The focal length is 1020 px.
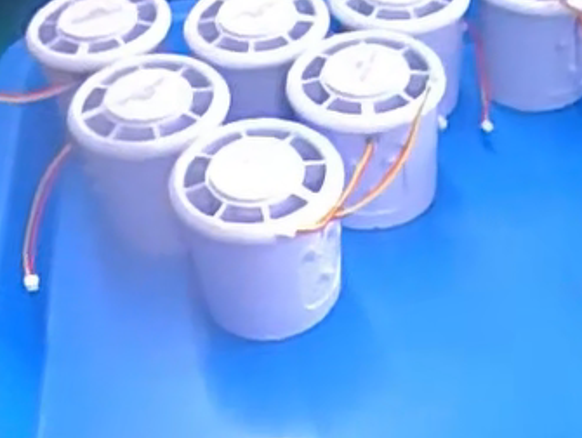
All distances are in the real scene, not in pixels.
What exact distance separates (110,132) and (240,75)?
0.056 metres

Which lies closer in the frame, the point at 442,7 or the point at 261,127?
the point at 261,127

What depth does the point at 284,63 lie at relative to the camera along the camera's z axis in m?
0.381

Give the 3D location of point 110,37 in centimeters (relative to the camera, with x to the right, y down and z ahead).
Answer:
(-7.0, -7.1, 39.7)

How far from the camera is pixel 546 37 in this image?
0.404 meters

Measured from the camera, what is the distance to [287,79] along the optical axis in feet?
1.223

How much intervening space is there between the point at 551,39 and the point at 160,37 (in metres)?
0.156

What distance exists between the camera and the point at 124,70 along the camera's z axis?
384 mm

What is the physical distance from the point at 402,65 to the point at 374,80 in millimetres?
12

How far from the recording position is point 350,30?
39.0cm

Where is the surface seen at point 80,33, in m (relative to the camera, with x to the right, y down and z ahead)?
(-0.083, -0.073, 0.404)

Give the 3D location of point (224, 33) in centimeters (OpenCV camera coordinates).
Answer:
(-2.6, -7.1, 39.2)

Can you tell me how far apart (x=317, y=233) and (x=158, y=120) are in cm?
7.2

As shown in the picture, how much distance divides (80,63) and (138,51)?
0.88 inches

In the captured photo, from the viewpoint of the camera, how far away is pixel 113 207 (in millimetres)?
372

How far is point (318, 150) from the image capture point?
0.344 metres

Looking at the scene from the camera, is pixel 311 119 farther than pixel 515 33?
No

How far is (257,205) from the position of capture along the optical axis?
0.320 meters

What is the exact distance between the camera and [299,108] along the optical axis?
36.1cm

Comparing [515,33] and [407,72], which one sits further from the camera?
[515,33]

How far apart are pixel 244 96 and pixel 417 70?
64 mm
